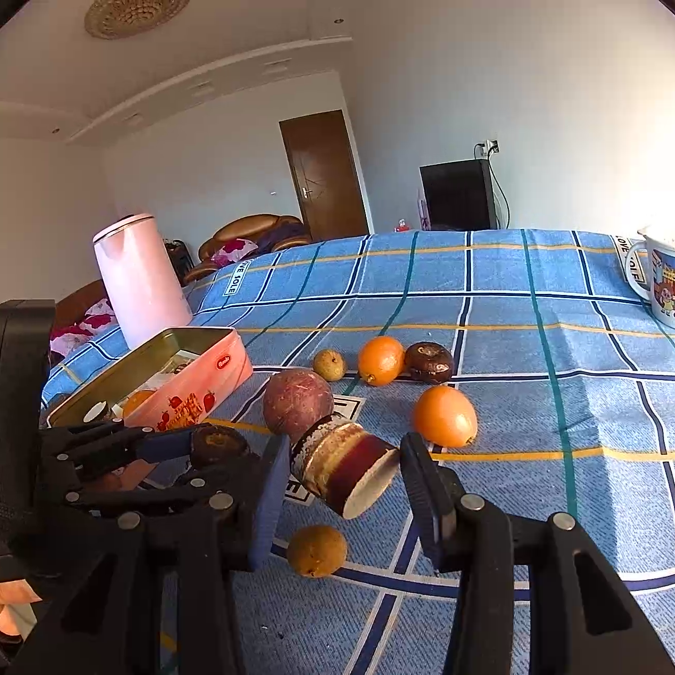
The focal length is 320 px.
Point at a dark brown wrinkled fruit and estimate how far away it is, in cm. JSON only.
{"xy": [430, 362], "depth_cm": 22.2}
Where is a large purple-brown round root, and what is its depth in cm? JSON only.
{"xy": [297, 399], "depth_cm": 18.3}
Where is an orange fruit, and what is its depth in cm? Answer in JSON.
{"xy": [444, 413], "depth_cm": 16.8}
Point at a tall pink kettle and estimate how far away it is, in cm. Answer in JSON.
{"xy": [145, 291], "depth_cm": 43.6}
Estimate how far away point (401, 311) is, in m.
0.35
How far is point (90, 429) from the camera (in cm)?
14.7
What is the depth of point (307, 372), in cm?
19.7
